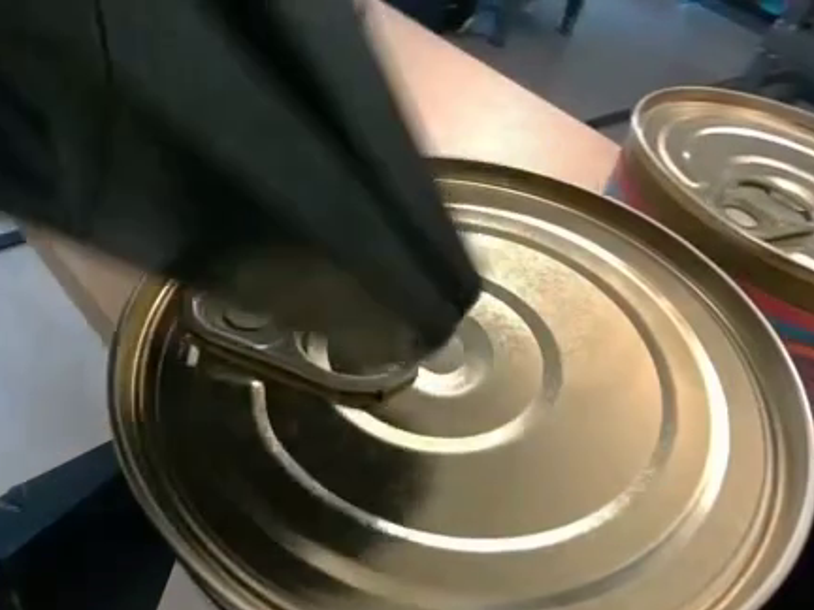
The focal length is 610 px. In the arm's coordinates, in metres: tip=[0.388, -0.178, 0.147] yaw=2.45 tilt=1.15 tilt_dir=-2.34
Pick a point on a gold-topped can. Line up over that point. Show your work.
Gold-topped can: at (502, 433)
Spot straight below the gripper: (446, 442)
Error right in the image ≈ -0.001 m
Error up in the image ≈ -0.018 m
Image right, in the arm's axes = (cos(yaw), sin(yaw)) = (cos(2.45), sin(2.45)) = (-0.770, 0.638)
Image up, in the arm's axes = (-sin(yaw), cos(yaw)) = (-0.638, -0.770)
Move = error right * image right + error up * image up = -0.001 * (-0.770, 0.638) + (-0.018) * (-0.638, -0.770) = (0.012, 0.013) m
New position = tip + move = (0.388, -0.178) + (0.012, 0.013) = (0.400, -0.165) m
Distance to move = sqrt(0.012^2 + 0.013^2) = 0.018 m
Already lined up (within 0.02 m)? 0.018 < 0.02, so yes
